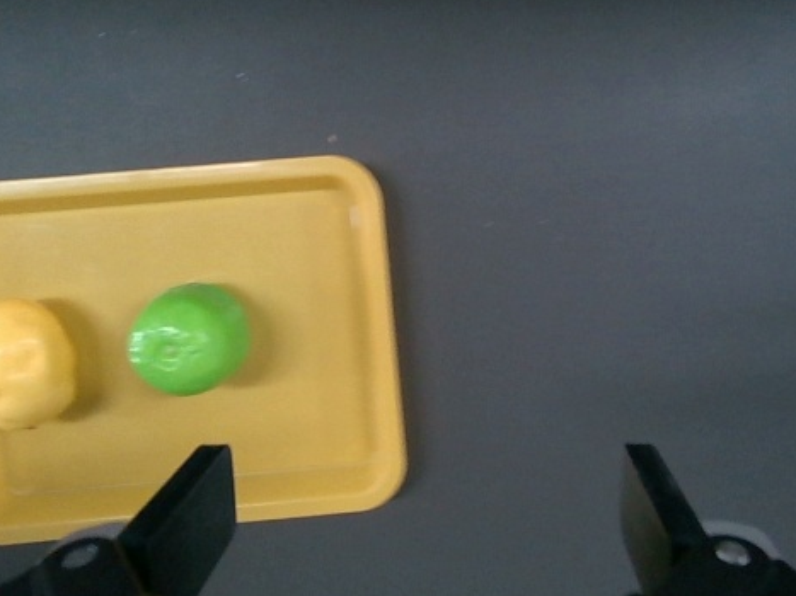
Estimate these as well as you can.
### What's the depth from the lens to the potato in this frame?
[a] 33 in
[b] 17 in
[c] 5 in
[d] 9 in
[b] 17 in

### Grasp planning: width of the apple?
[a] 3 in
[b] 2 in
[a] 3 in

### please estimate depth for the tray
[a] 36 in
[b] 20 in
[b] 20 in

